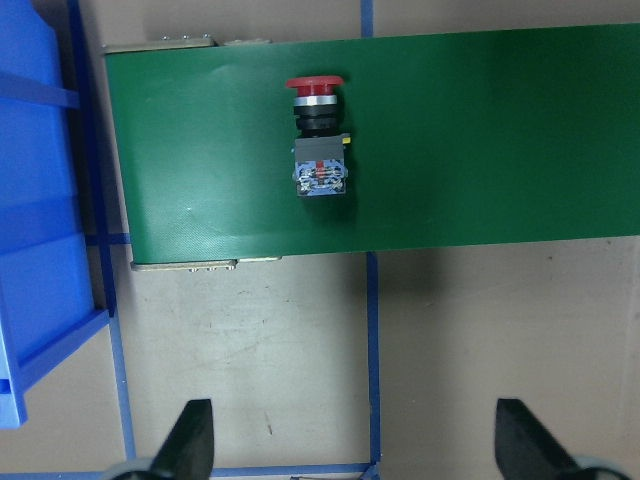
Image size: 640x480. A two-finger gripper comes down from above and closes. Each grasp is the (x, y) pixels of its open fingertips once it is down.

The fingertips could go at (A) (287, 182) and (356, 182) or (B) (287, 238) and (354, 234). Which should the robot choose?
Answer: A

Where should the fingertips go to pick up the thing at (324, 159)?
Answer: [[286, 103], [343, 202]]

